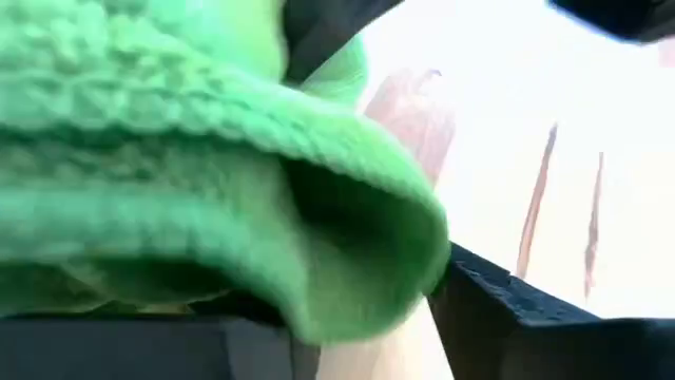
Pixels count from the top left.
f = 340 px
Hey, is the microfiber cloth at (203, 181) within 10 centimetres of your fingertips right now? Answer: yes
